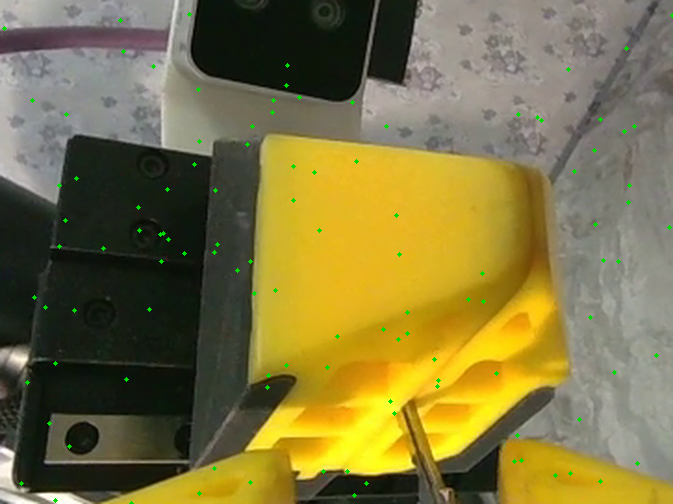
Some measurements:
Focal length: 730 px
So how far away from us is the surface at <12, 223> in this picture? 210 millimetres
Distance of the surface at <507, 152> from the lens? 729 millimetres
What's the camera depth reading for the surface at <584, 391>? 489 millimetres
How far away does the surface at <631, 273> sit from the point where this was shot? 499 millimetres
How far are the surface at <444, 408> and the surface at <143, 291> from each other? 66 millimetres
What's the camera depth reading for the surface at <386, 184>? 91 millimetres
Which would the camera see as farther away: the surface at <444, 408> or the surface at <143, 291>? The surface at <143, 291>
